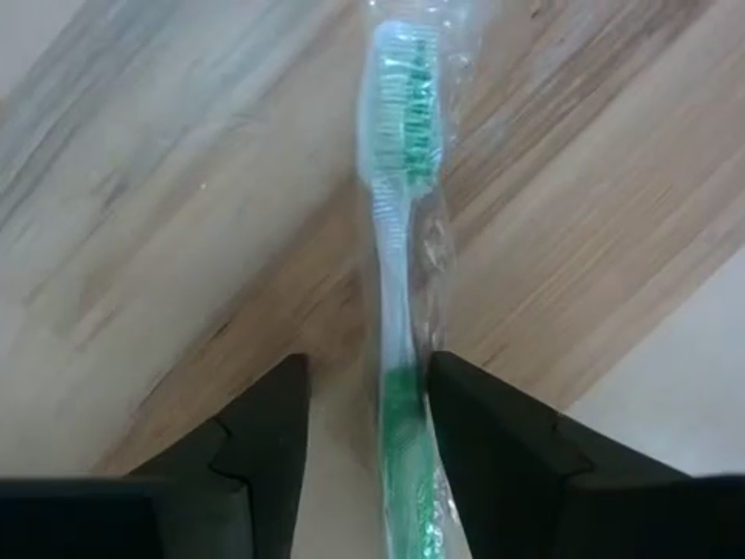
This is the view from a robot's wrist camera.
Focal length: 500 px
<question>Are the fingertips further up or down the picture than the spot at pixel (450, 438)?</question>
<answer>up</answer>
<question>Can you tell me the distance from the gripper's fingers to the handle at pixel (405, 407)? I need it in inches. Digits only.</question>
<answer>0.4</answer>
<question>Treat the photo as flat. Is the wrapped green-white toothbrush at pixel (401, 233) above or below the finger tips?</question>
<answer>above</answer>
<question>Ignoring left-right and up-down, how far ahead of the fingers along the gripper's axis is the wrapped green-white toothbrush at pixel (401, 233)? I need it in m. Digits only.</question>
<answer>0.007</answer>
